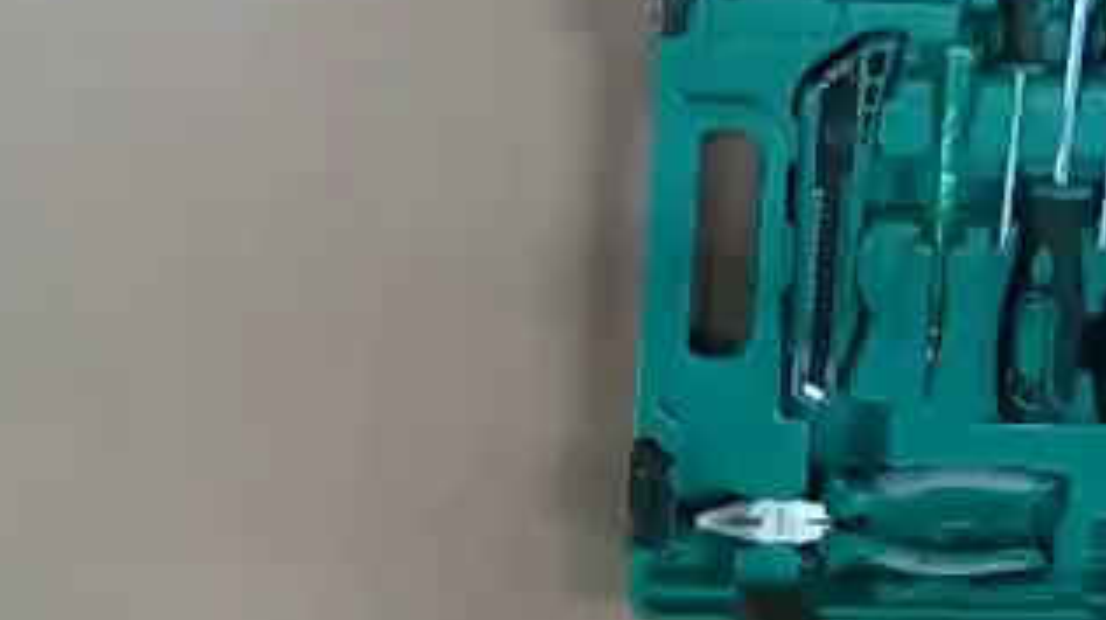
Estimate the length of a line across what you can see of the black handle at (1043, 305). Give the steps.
Real span ≈ 10.5 cm
Edges: (1036, 416), (1052, 182)
Apparent span = √((1052 - 1036)² + (416 - 182)²) = 235 px
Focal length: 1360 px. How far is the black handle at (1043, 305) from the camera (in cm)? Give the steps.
Distance = focal length · real span / apparent span = 1360 · 10.5 / 235 = 60.8 cm
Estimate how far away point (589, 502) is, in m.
0.632
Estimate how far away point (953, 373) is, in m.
0.596
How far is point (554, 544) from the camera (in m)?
0.636
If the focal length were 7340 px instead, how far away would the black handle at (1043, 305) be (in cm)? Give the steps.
Distance = focal length · real span / apparent span = 7340 · 10.5 / 235 = 328.0 cm
